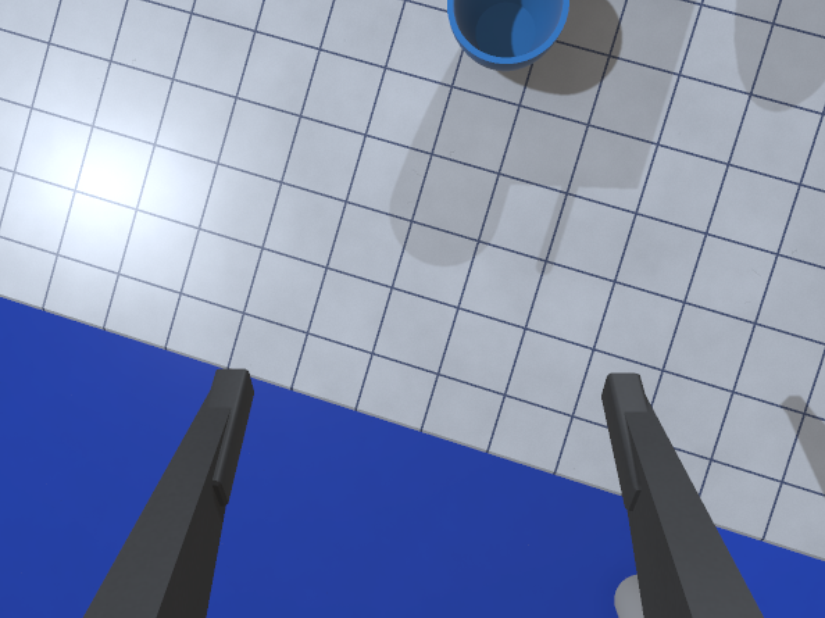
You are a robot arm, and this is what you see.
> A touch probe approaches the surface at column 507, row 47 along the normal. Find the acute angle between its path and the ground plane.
approximately 90°
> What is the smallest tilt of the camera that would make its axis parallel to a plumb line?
approximately 7°
